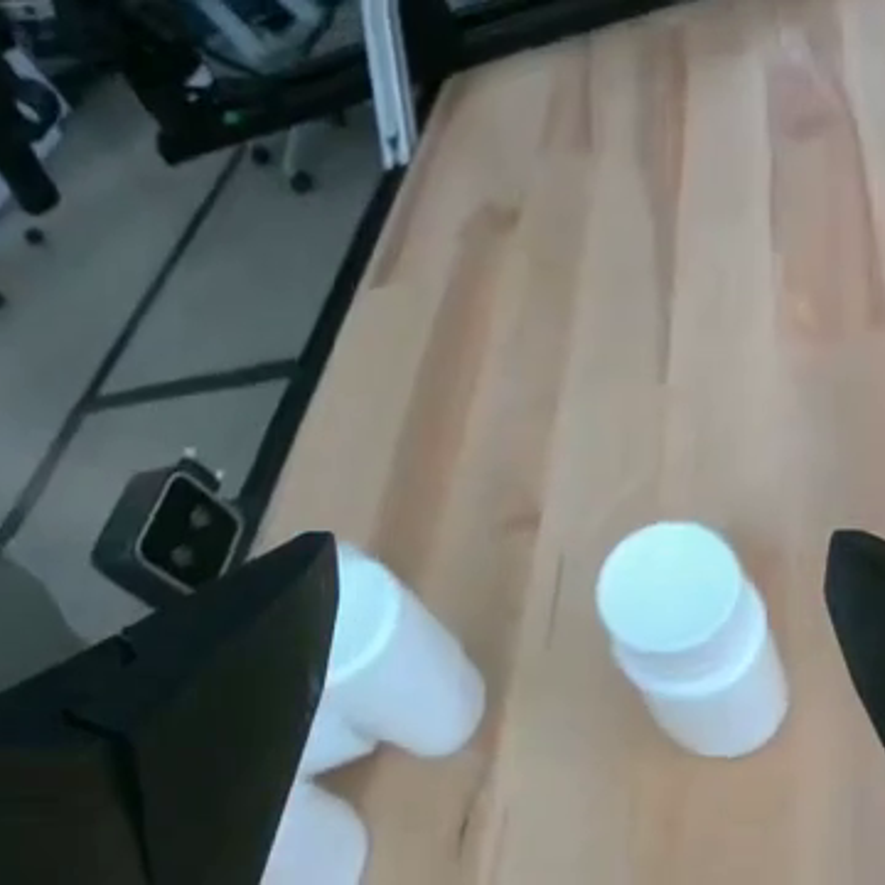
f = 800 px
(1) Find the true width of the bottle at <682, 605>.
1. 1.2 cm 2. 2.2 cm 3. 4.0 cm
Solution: 3
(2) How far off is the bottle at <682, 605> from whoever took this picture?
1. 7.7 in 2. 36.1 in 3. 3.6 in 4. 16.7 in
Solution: 1
